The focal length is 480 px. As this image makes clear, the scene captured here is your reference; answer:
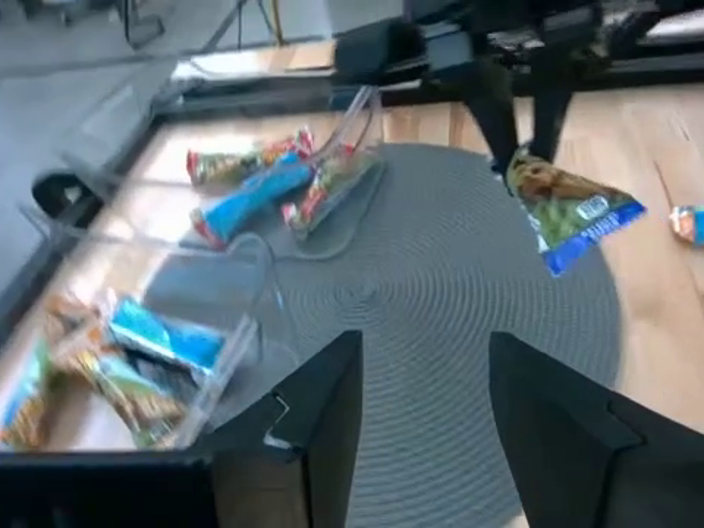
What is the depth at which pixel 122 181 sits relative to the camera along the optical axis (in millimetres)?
536

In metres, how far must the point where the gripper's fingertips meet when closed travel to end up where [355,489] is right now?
0.200

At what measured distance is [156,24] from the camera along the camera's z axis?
3447 millimetres

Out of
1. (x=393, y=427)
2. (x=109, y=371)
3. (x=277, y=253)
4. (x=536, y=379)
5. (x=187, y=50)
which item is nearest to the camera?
(x=536, y=379)

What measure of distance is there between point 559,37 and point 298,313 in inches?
9.93

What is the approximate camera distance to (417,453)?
0.917ft

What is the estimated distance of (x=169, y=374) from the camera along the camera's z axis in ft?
1.100

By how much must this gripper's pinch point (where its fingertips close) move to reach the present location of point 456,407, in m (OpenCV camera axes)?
(0.049, 0.070, 0.185)

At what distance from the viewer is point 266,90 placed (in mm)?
582

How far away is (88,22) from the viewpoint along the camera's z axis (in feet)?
12.187

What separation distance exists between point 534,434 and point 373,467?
222mm

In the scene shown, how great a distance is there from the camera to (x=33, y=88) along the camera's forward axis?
3.176 metres

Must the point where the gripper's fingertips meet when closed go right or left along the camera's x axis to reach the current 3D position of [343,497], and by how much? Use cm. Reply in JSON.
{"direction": "left", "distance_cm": 1.9}

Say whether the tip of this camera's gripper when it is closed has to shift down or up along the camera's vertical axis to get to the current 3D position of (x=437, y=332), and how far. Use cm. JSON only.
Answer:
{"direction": "down", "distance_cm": 2.8}

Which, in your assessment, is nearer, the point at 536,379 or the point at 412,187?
the point at 536,379

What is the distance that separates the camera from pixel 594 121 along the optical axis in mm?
452

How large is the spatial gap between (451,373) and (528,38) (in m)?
0.201

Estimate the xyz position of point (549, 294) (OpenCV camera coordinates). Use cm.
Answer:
(14.2, 2.2, 33.2)

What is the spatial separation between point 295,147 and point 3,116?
3.298 metres

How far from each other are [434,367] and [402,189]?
18.5 centimetres

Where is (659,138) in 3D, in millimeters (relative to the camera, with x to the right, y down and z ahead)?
(283, -116, 418)

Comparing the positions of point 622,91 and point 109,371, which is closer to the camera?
point 109,371

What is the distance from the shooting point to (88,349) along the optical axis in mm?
350

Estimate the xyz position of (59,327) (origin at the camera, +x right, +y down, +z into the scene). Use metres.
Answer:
(-0.222, 0.049, 0.373)

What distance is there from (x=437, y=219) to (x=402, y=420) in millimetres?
179

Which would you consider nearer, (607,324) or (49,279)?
(607,324)

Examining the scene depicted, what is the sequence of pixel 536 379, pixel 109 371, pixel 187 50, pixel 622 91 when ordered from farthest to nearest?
pixel 187 50 > pixel 622 91 > pixel 109 371 > pixel 536 379
